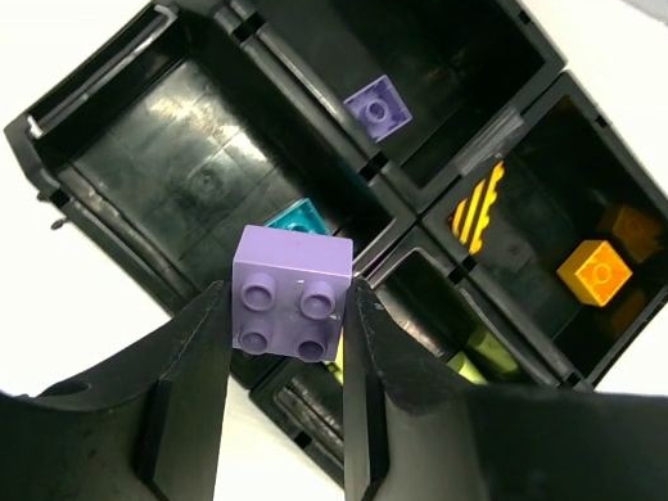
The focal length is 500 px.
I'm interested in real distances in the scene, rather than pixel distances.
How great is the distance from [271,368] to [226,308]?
0.112 meters

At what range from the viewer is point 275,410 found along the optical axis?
237 mm

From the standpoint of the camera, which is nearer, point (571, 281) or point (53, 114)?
point (53, 114)

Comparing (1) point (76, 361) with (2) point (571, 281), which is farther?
(2) point (571, 281)

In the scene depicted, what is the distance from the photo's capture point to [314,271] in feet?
0.421

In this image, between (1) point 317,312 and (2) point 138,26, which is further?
(2) point 138,26

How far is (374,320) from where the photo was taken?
0.111 m

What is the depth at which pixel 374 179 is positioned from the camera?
0.811 feet

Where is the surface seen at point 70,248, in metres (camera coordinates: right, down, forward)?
(-0.156, -0.001, 0.285)

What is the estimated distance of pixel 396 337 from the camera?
102 mm

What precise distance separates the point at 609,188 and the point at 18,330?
1.177ft

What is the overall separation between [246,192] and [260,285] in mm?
188

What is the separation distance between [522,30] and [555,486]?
0.282 meters

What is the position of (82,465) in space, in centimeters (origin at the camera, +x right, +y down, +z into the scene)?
(-2.7, 2.3, 5.3)

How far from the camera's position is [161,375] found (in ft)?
0.261

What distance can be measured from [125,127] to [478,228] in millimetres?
220

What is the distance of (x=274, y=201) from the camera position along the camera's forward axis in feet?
1.016

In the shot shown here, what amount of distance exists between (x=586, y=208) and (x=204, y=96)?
256mm

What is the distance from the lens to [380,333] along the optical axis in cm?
10.3

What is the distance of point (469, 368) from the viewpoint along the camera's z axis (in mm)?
333

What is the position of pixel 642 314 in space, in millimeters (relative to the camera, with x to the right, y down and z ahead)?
(197, 40, 333)

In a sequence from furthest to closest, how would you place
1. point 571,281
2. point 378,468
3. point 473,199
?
point 571,281
point 473,199
point 378,468

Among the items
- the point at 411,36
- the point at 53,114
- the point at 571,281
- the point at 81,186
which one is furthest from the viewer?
the point at 571,281
